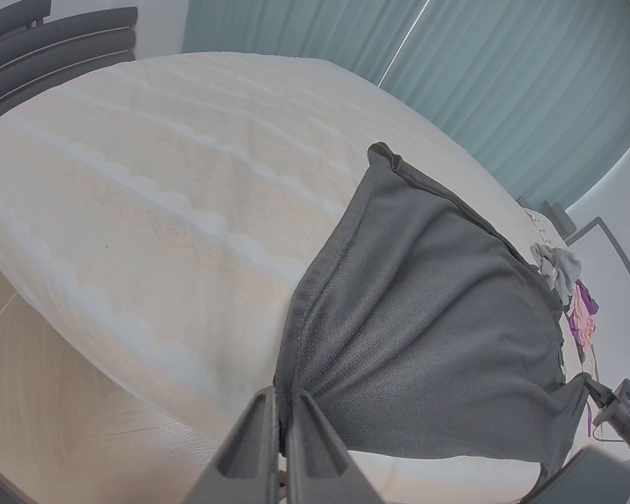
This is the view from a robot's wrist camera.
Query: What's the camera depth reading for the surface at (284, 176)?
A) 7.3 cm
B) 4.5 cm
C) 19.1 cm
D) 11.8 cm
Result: C)
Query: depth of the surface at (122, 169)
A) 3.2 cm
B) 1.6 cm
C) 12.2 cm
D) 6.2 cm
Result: C)
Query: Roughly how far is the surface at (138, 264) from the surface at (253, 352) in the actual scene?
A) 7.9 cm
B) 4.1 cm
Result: A)
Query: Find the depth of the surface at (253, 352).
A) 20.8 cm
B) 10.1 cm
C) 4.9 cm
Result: B)
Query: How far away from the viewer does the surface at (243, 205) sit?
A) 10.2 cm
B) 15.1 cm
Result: B)
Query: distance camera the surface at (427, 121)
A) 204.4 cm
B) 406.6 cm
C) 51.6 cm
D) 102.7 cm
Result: D)
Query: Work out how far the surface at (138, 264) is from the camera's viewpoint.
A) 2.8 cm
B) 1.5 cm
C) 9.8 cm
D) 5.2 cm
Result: C)
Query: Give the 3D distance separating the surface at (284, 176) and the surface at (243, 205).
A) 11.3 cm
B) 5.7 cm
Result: B)
